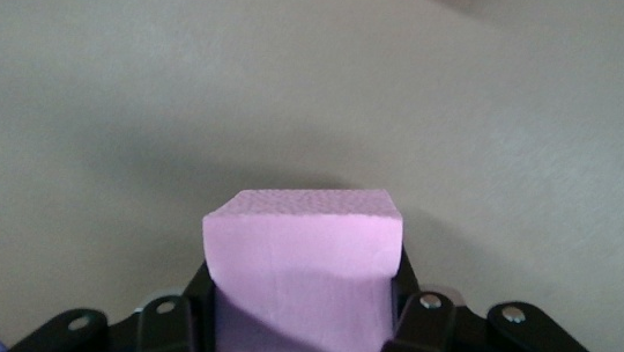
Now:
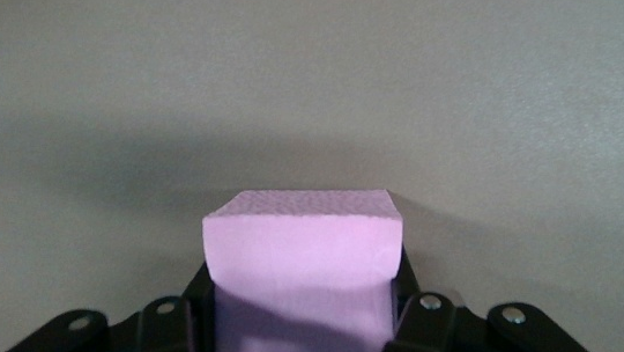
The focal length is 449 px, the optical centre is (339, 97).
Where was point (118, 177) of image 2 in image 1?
[131, 199]
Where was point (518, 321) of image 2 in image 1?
on the gripper
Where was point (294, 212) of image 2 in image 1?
moved
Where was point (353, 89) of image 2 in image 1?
[341, 172]
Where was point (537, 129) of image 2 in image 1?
[485, 241]
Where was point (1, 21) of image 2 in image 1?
[61, 42]
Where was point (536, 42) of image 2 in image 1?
[500, 169]
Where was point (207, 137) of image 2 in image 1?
[213, 183]
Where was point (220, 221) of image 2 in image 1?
moved
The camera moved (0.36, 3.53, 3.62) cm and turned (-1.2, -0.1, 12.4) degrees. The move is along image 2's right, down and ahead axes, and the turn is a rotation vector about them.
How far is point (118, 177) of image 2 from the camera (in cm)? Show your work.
Match in image 1: (131, 199)
Lens distortion: small
Corrected for the turn = (131, 199) rotated by (1.2, 0.1, -12.4) degrees = (159, 231)
Shift in y = 231 − 177 = 54 px
Pixels from centre = 231 − 97 = 134 px
Depth = (focal length × move down − pixels from centre × move ahead) ÷ shift = (449 × 3.53 − 134 × 3.62) ÷ 54 = (1584.97 − 485.08) ÷ 54 = 1099.89 ÷ 54 = 20.4 cm
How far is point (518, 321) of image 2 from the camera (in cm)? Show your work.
Match in image 1: it moves with the camera, so can't triangulate
Depth ≈ 10.3 cm
